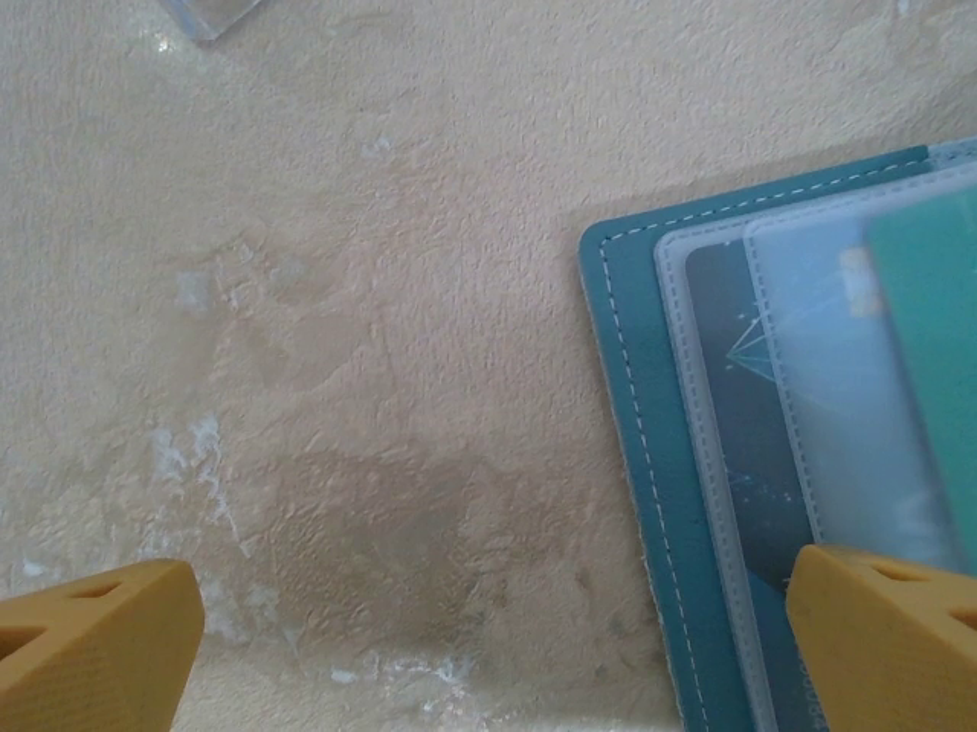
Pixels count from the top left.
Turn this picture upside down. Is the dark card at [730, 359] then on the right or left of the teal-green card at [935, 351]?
right
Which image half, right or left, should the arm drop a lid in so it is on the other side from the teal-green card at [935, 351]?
left
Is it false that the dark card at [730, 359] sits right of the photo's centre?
no
